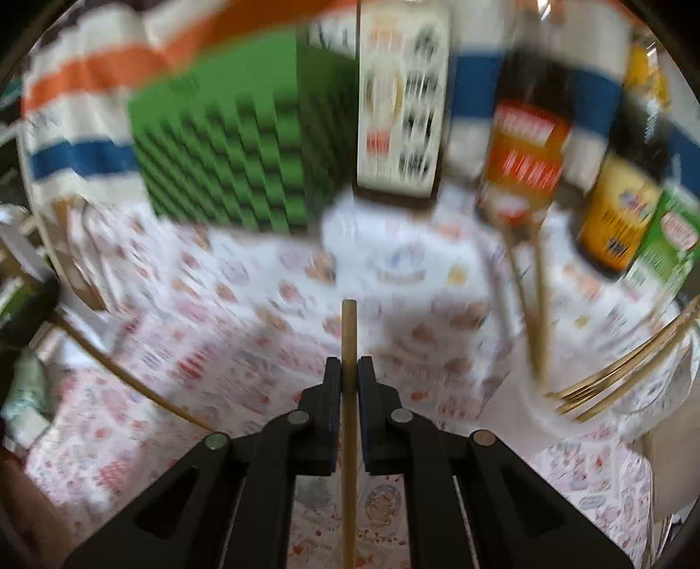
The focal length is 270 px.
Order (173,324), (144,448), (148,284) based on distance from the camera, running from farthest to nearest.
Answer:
(148,284) → (173,324) → (144,448)

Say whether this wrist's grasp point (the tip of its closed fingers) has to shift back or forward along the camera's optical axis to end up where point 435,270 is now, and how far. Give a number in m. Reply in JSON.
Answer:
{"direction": "forward", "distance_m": 0.075}

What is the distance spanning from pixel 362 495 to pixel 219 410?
0.471ft

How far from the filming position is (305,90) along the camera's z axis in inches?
4.78

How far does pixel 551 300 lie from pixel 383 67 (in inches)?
8.95

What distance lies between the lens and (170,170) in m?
0.178

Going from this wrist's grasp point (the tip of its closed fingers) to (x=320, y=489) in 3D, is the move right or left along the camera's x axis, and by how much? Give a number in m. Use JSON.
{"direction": "left", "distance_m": 0.022}

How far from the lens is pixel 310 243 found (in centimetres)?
22.2

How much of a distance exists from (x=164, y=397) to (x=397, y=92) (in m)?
0.330

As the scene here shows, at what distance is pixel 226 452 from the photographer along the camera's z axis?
2.37 inches

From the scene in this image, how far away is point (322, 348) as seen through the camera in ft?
0.880

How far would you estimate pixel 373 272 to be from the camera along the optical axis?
0.225m

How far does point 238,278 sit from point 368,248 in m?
0.154

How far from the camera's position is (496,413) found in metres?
0.197

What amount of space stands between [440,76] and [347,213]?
0.126m

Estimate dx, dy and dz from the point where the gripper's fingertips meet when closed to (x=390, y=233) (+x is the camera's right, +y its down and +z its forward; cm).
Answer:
(3.0, -8.3, 6.5)

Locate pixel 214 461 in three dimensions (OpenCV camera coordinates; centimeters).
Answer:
(-3.6, 4.5, 5.5)

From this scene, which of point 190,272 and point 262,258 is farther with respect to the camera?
point 190,272

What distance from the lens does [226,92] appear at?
0.407ft

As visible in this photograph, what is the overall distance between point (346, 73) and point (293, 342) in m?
0.254

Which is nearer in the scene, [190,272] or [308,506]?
[308,506]

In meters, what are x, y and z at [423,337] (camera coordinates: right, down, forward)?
(0.075, 0.042, 0.259)

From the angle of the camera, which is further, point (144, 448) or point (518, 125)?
point (144, 448)

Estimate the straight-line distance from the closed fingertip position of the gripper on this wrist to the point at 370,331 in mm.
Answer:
147

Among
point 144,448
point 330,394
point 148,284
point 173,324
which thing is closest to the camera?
point 330,394

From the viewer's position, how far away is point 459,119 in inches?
6.80

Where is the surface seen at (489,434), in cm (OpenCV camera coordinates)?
(4.4, 4.3, 6.7)
